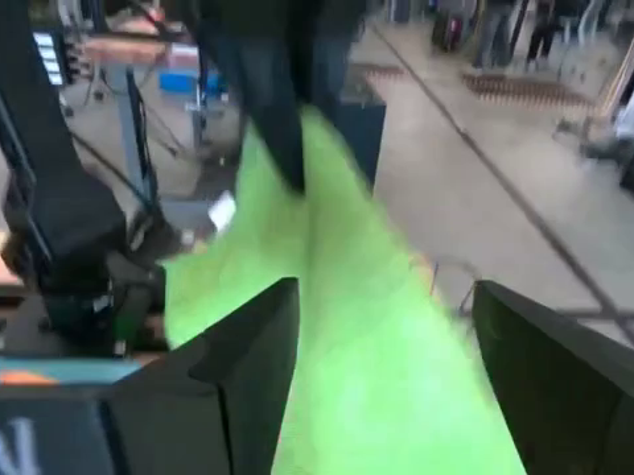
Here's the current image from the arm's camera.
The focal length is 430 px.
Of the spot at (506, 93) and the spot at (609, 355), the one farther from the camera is the spot at (506, 93).
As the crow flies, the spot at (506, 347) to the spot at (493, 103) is 4.246m.
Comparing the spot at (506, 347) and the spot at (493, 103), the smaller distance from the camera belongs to the spot at (506, 347).
